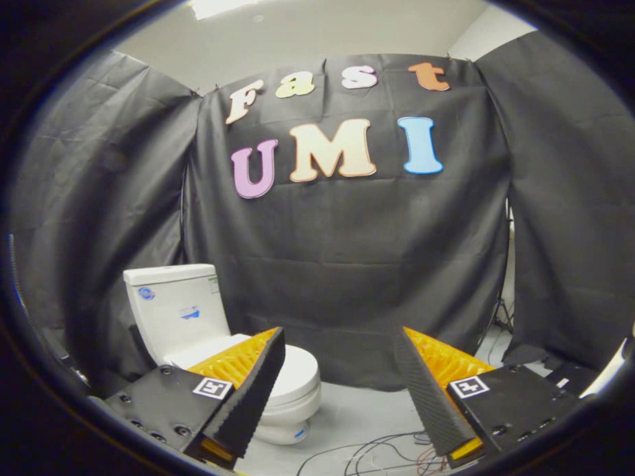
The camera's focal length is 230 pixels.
**From the surface at <305, 342>, how far is the white toilet at <203, 331>?**
Approx. 52.6 centimetres

**From this vantage point, how far off is the white toilet at <203, 331>?**
Approx. 66.1 centimetres

**Depth comparison between the surface at <175, 156> and the square black-and-white marker at <212, 388>: which is farther?**
The surface at <175, 156>

**I want to know how far the surface at <305, 342> is from the camera.**
Approx. 99.4 centimetres

**Please determine whether the surface at <391, 182> is closer to the camera than the surface at <240, 205>. True or false?**
True

